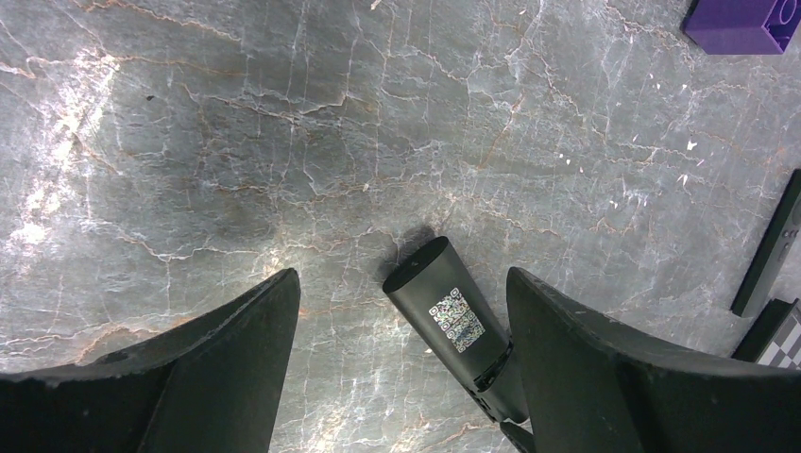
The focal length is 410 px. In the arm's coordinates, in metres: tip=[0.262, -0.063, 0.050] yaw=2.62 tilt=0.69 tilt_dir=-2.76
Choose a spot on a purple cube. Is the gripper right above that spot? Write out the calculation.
Purple cube: pixel (735, 27)
Spot straight below the gripper: (359, 239)
Error right in the picture ≈ 0.198 m
Error up in the picture ≈ 0.092 m
Picture right, in the arm's axes = (cos(yaw), sin(yaw)) = (cos(2.62), sin(2.62)) = (-0.867, 0.498)
Picture up, in the arm's axes = (-sin(yaw), cos(yaw)) = (-0.498, -0.867)
Move = error right * picture right + error up * picture up = 0.198 * (-0.867, 0.498) + 0.092 * (-0.498, -0.867) = (-0.217, 0.019) m
New position = tip + move = (0.262, -0.063) + (-0.217, 0.019) = (0.045, -0.044) m
Length of the move = sqrt((-0.217)^2 + 0.019^2) = 0.218 m
Lined up (within 0.02 m)? 0.218 >= 0.02, so no
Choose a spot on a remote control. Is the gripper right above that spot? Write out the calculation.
Remote control: pixel (760, 263)
Spot straight below the gripper: (359, 239)
Error right in the picture ≈ 0.401 m
Error up in the picture ≈ -0.100 m
Picture right, in the arm's axes = (cos(yaw), sin(yaw)) = (cos(2.62), sin(2.62)) = (-0.867, 0.498)
Picture up, in the arm's axes = (-sin(yaw), cos(yaw)) = (-0.498, -0.867)
Move = error right * picture right + error up * picture up = 0.401 * (-0.867, 0.498) + (-0.100) * (-0.498, -0.867) = (-0.298, 0.286) m
New position = tip + move = (0.262, -0.063) + (-0.298, 0.286) = (-0.036, 0.223) m
Length of the move = sqrt((-0.298)^2 + 0.286^2) = 0.413 m
Lined up (within 0.02 m)? 0.413 >= 0.02, so no
